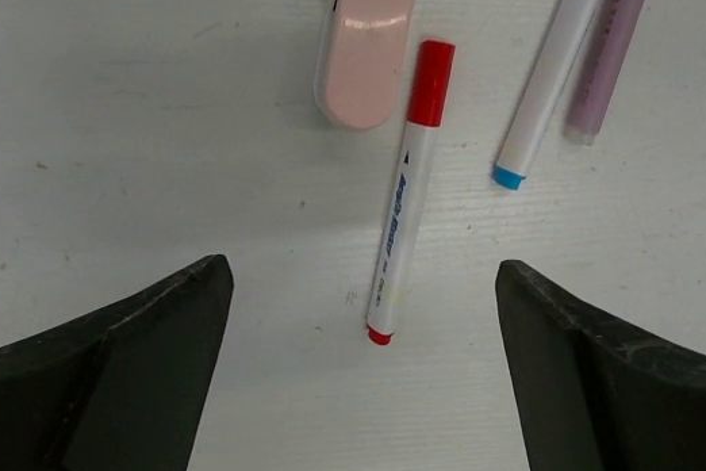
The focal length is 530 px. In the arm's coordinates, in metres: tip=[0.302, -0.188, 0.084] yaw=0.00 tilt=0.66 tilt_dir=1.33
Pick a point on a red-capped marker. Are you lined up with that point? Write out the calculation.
Red-capped marker: pixel (409, 188)
Where the gripper would land if lowered straight down: (338, 212)
Gap right in the image ≈ 0.026 m
Gap up in the image ≈ 0.011 m
Image right, in the arm's axes = (cos(yaw), sin(yaw)) = (cos(0.00), sin(0.00)) = (1.000, 0.000)
Image up, in the arm's axes = (-sin(yaw), cos(yaw)) = (0.000, 1.000)
Move = gap right · image right + gap up · image up = 0.026 · (1.000, 0.000) + 0.011 · (0.000, 1.000) = (0.026, 0.011) m
Goal = tip + move = (0.302, -0.188) + (0.026, 0.011) = (0.328, -0.177) m
Distance to move = √(0.026² + 0.011²) = 0.028 m
Lined up (within 0.02 m)? 0.028 ≥ 0.02, so no
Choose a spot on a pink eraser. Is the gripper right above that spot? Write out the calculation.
Pink eraser: pixel (368, 22)
Where the gripper would land if lowered straight down: (338, 212)
Gap right in the image ≈ 0.006 m
Gap up in the image ≈ 0.068 m
Image right, in the arm's axes = (cos(yaw), sin(yaw)) = (cos(0.00), sin(0.00)) = (1.000, 0.000)
Image up, in the arm's axes = (-sin(yaw), cos(yaw)) = (0.000, 1.000)
Move = gap right · image right + gap up · image up = 0.006 · (1.000, 0.000) + 0.068 · (0.000, 1.000) = (0.006, 0.068) m
Goal = tip + move = (0.302, -0.188) + (0.006, 0.068) = (0.308, -0.120) m
Distance to move = √(0.006² + 0.068²) = 0.068 m
Lined up (within 0.02 m)? 0.068 ≥ 0.02, so no
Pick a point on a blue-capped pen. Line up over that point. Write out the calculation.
Blue-capped pen: pixel (567, 35)
Where the gripper would land if lowered straight down: (338, 212)
Gap right in the image ≈ 0.084 m
Gap up in the image ≈ 0.068 m
Image right, in the arm's axes = (cos(yaw), sin(yaw)) = (cos(0.00), sin(0.00)) = (1.000, 0.000)
Image up, in the arm's axes = (-sin(yaw), cos(yaw)) = (0.000, 1.000)
Move = gap right · image right + gap up · image up = 0.084 · (1.000, 0.000) + 0.068 · (0.000, 1.000) = (0.084, 0.068) m
Goal = tip + move = (0.302, -0.188) + (0.084, 0.068) = (0.386, -0.120) m
Distance to move = √(0.084² + 0.068²) = 0.108 m
Lined up before the move (within 0.02 m)? 0.108 ≥ 0.02, so no
